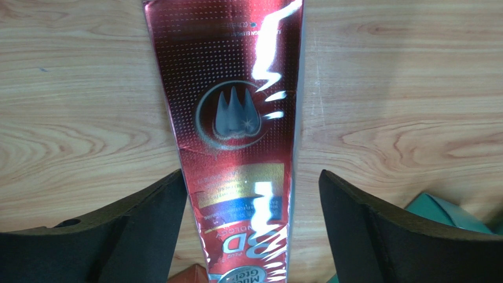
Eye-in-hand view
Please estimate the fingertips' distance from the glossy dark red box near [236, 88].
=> around 2.3 inches
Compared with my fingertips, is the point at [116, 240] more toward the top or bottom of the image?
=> bottom
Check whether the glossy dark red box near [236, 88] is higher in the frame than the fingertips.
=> yes
